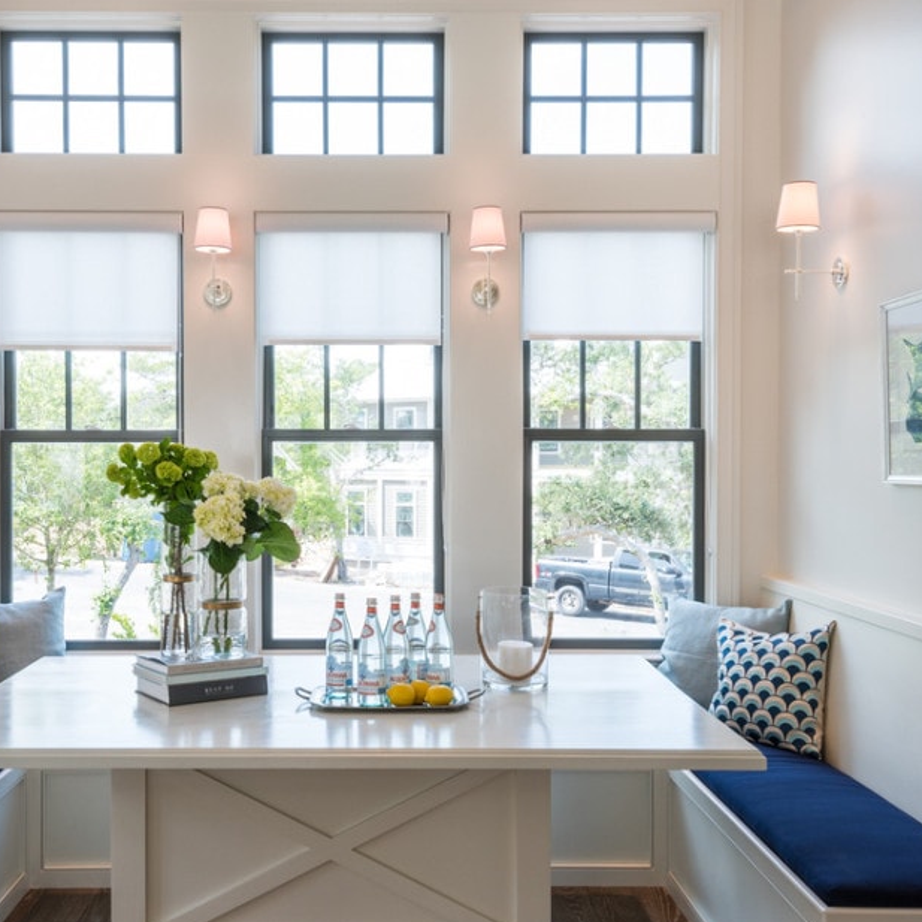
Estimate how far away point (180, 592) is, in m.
2.650
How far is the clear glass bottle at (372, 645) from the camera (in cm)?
263.3
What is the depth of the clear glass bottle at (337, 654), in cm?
260.3
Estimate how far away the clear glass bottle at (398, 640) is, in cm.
263.7
